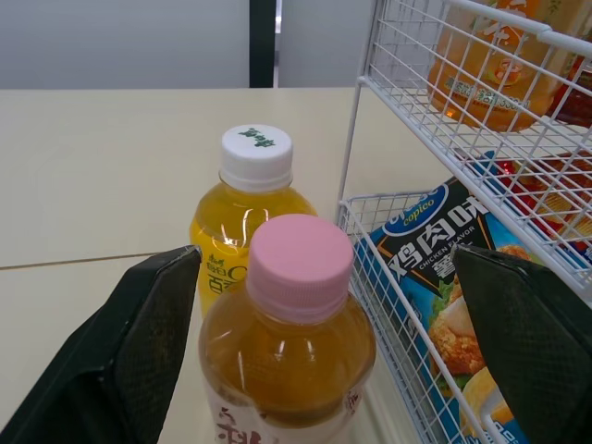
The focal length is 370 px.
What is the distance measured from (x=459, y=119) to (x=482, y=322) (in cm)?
12.2

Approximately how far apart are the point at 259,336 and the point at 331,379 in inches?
0.98

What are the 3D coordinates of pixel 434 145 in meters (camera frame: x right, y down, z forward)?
(0.062, -0.035, 0.166)

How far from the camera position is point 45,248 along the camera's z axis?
301 millimetres

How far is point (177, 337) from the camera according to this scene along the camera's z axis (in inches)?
3.17

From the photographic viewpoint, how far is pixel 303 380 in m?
0.10

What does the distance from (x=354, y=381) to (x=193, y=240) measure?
91 mm

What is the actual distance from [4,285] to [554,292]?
0.34 m

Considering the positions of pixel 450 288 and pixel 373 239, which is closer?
pixel 450 288

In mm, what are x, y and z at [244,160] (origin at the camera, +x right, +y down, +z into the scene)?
(-21, -24, 140)

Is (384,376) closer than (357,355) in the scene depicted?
No

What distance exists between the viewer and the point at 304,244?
102mm

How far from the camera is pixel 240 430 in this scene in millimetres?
123

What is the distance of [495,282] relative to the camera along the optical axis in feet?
0.27

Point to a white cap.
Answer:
(256, 159)

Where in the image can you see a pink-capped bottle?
(293, 351)

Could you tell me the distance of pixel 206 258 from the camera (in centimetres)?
15.7

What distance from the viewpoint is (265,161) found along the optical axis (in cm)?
14.0

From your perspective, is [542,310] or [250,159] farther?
[250,159]
